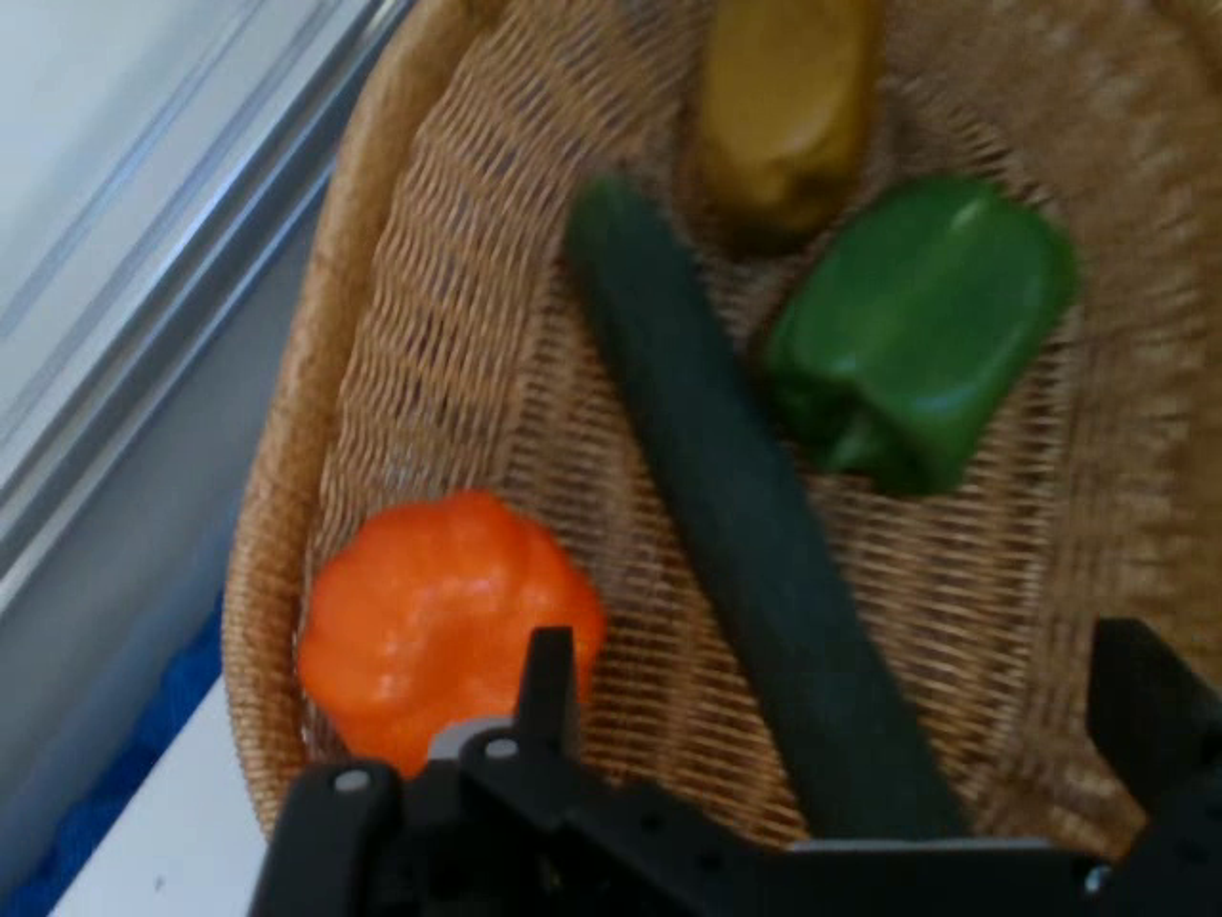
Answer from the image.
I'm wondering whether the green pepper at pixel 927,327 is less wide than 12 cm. Yes
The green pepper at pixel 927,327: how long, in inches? 3.5 in
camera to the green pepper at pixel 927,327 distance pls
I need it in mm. 298 mm
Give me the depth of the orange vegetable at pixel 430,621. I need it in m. 0.294 m
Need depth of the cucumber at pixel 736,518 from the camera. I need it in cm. 30.4 cm
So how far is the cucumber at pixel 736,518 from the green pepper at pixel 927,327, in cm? 7.0 cm
